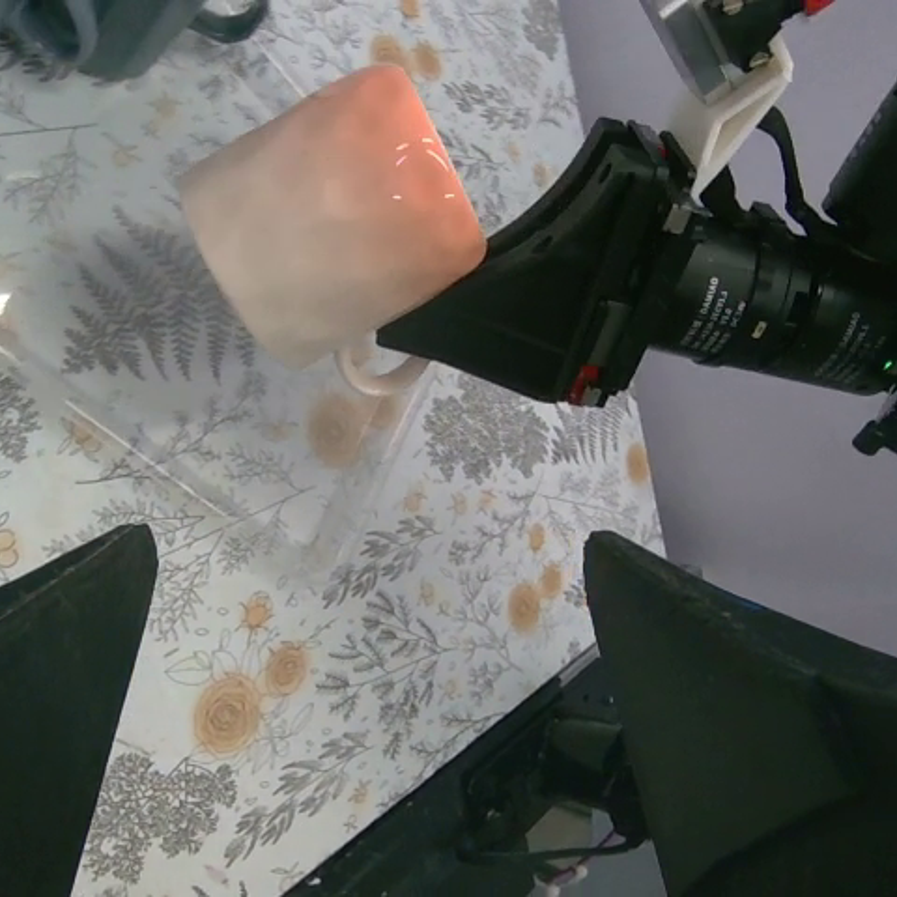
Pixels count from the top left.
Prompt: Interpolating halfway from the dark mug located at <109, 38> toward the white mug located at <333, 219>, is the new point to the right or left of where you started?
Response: Right

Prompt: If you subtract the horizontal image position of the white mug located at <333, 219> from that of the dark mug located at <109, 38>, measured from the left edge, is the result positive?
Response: No

